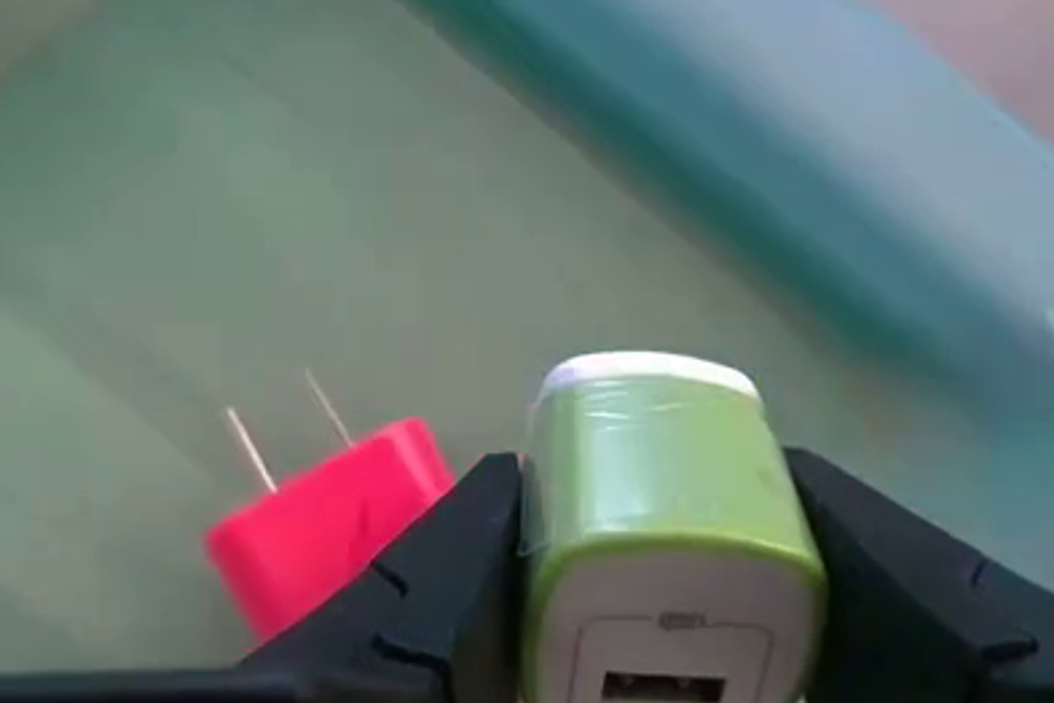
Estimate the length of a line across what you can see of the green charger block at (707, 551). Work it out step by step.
True size ≈ 2.8 cm
Edge pixels: (523, 548), (818, 554)
Apparent size = √((818 − 523)² + (554 − 548)²) = 295 px
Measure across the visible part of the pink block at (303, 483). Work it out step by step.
True size ≈ 2.7 cm
Edge pixels: (210, 552), (386, 424)
Apparent size = √((386 − 210)² + (552 − 424)²) = 218 px
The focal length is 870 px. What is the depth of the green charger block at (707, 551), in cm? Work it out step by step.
Depth = focal length × true size ÷ apparent size = 870 × 2.8 ÷ 295 = 8.3 cm
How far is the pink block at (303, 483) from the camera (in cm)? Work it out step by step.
Depth = focal length × true size ÷ apparent size = 870 × 2.7 ÷ 218 = 10.8 cm
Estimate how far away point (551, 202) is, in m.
0.16
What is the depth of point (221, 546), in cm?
10.8
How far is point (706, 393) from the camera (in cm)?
10.0
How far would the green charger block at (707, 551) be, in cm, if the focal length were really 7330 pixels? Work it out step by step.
Depth = focal length × true size ÷ apparent size = 7330 × 2.8 ÷ 295 = 69.6 cm
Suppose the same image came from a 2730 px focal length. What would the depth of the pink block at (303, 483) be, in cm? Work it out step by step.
Depth = focal length × true size ÷ apparent size = 2730 × 2.7 ÷ 218 = 33.8 cm
